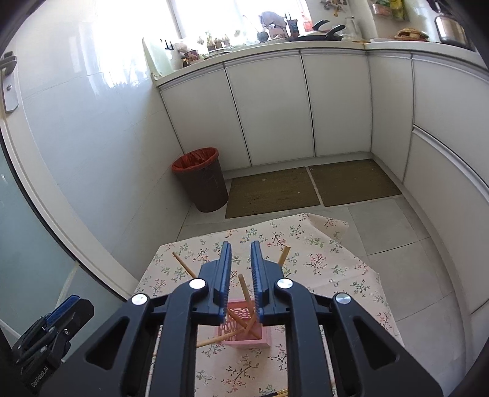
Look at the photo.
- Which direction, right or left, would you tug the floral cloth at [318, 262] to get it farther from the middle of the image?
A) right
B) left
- A)
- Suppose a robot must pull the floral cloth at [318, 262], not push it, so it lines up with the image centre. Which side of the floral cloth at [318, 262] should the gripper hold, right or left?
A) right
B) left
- B)
